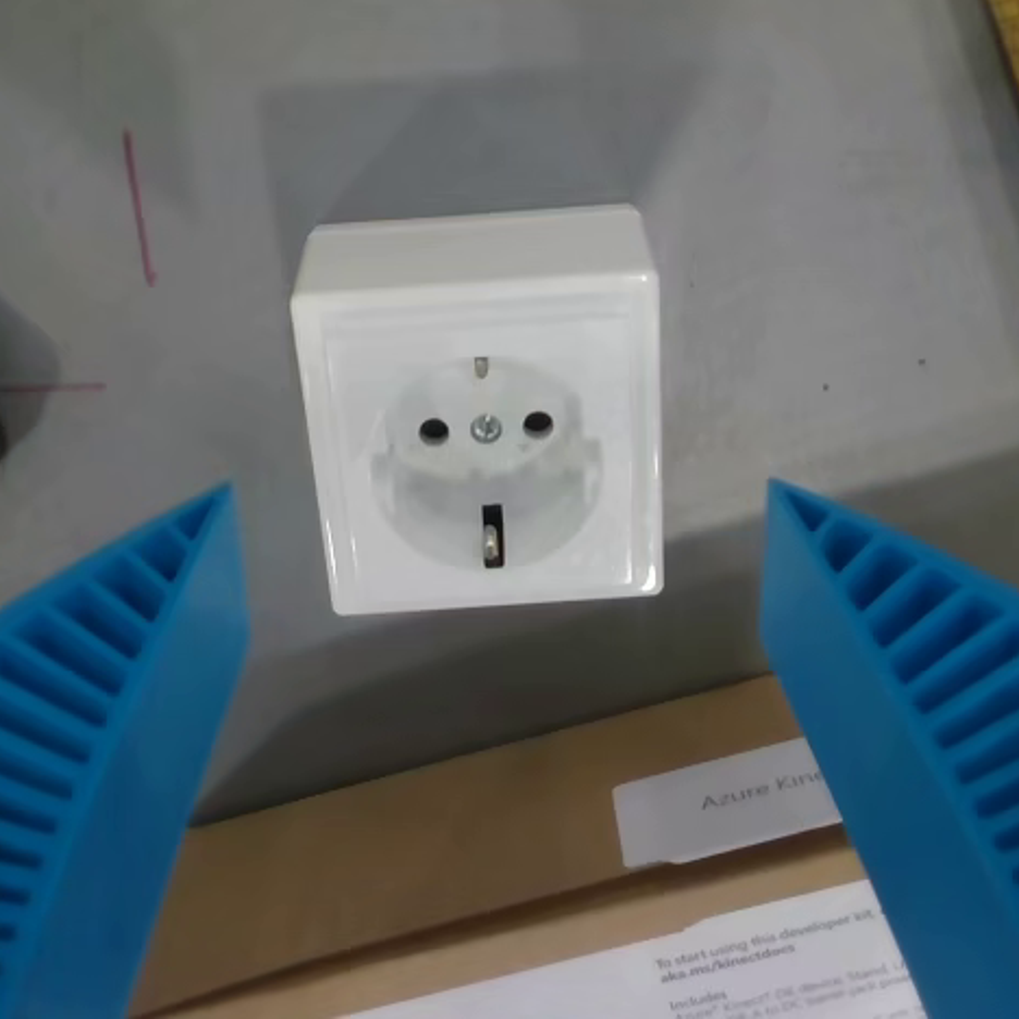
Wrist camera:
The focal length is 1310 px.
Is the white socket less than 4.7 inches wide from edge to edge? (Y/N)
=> Y
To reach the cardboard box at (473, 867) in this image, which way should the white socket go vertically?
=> down
